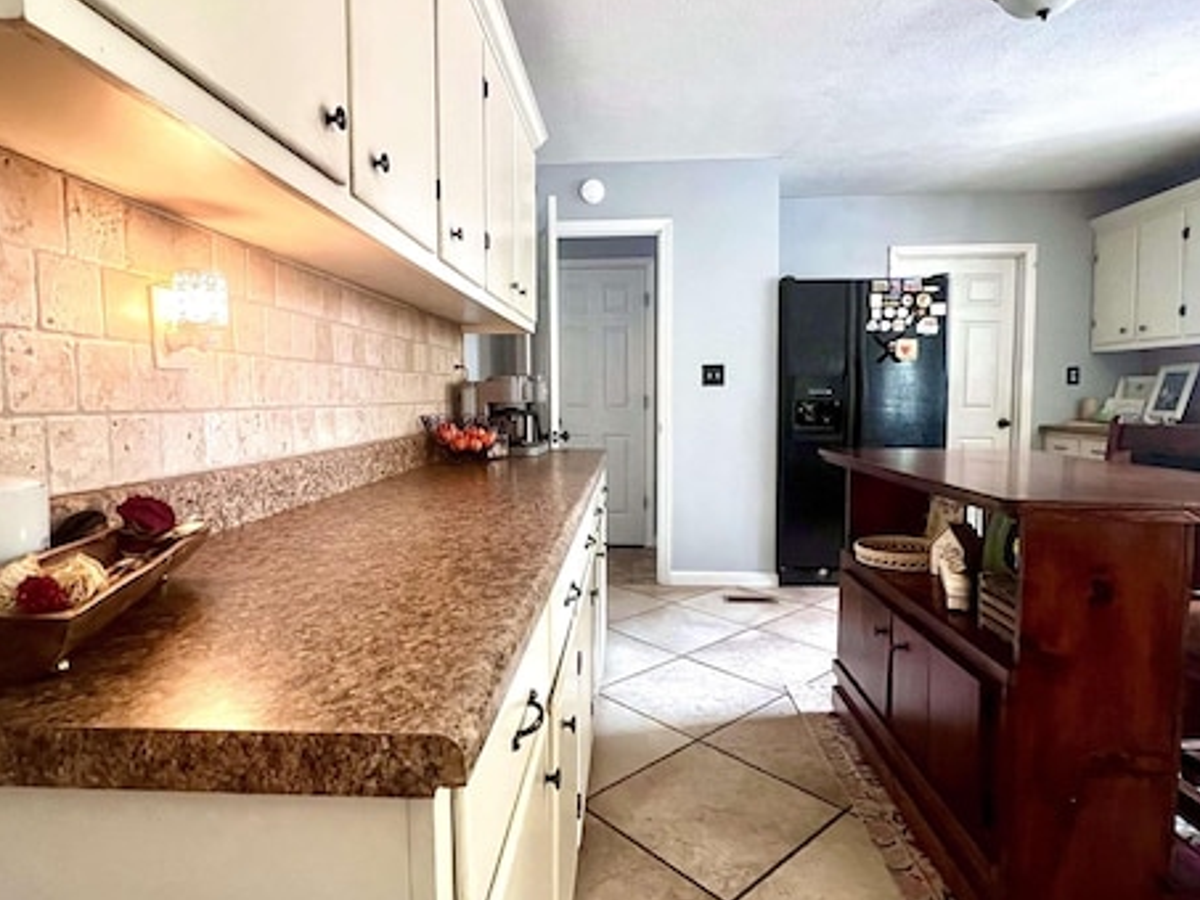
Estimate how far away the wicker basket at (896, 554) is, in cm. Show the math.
Edges: (852, 550), (930, 555)
True size ≈ 22.8 cm
Apparent size = √((930 − 852)² + (555 − 550)²) = 78 px
Focal length ≈ 660 px
Depth = focal length × true size ÷ apparent size = 660 × 22.8 ÷ 78 = 192.9 cm
